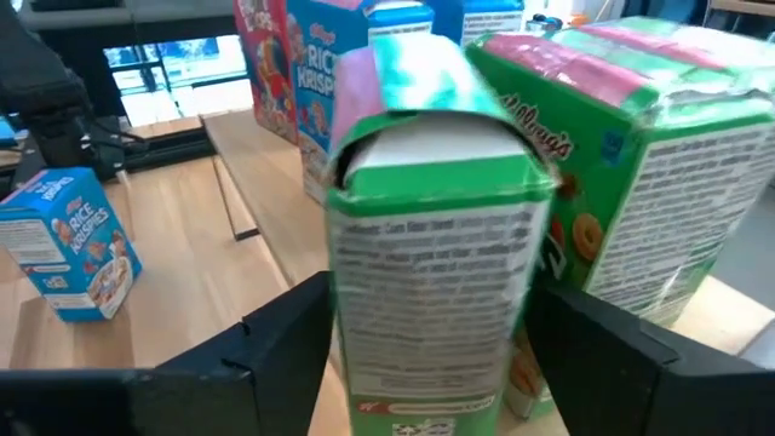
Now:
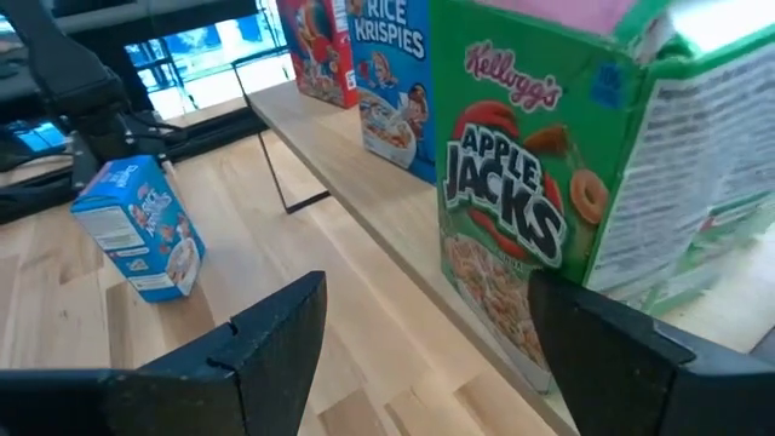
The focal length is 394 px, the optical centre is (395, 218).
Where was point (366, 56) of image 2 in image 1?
[306, 102]
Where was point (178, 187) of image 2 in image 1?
[129, 199]
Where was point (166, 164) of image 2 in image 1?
[121, 174]
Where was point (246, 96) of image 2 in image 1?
[203, 119]
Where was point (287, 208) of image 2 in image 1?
[236, 235]
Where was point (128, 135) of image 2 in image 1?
[85, 139]
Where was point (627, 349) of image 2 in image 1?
on the gripper
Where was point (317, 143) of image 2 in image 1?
[259, 179]
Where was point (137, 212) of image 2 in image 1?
[62, 227]
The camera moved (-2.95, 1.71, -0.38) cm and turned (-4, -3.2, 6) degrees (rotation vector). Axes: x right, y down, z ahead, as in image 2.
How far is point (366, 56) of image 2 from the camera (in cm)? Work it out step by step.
Match in image 1: (306, 102)
Lens distortion: small
Corrected for the turn = (306, 102) rotated by (4, 3.2, -6) degrees = (314, 82)
Parallax in x = 314 - 366 = -52 px
Pixels from centre = 314 - 395 = -81 px
Depth = (focal length · move right - pixels from centre · move ahead) / parallax = (394 · (-2.95) - (-81) · (-0.38)) / (-52) = (-1162.3 - 30.78) / (-52) = -1193.08 / (-52) = 22.9 cm
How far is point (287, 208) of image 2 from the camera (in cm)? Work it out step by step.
Match in image 1: (236, 235)
Lens distortion: small
Corrected for the turn = (236, 235) rotated by (4, 3.2, -6) degrees = (262, 222)
Parallax in x = 262 - 287 = -25 px
Pixels from centre = 262 - 395 = -133 px
Depth = (focal length · move right - pixels from centre · move ahead) / parallax = (394 · (-2.95) - (-133) · (-0.38)) / (-25) = (-1162.3 - 50.54) / (-25) = -1212.84 / (-25) = 48.5 cm
